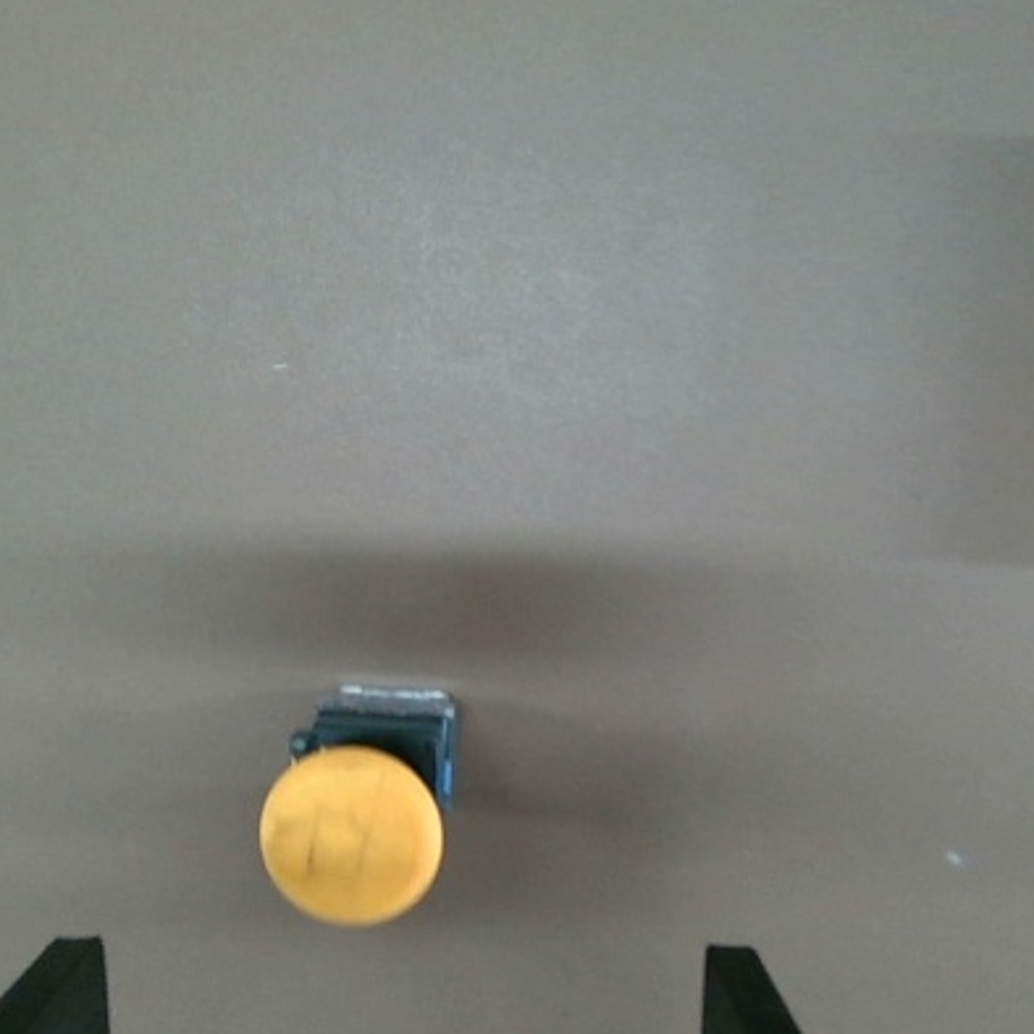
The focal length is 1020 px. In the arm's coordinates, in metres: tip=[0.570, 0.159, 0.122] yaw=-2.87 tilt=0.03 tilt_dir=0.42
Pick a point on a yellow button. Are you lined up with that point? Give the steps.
Yellow button: pixel (350, 822)
Going straight down, the gripper lands at: (435, 853)
Offset right in the picture ≈ -0.018 m
Offset up in the picture ≈ 0.007 m
Picture right, in the arm's axes = (cos(yaw), sin(yaw)) = (cos(-2.87), sin(-2.87)) = (-0.963, -0.268)
Picture up, in the arm's axes = (-sin(yaw), cos(yaw)) = (0.268, -0.963)
Move = offset right × picture right + offset up × picture up = -0.018 × (-0.963, -0.268) + 0.007 × (0.268, -0.963) = (0.019, -0.002) m
Target = tip + move = (0.570, 0.159) + (0.019, -0.002) = (0.589, 0.157) m
Distance to move = √(0.019² + (-0.002)²) = 0.019 m
Lined up (within 0.02 m)? 0.019 < 0.02, so yes
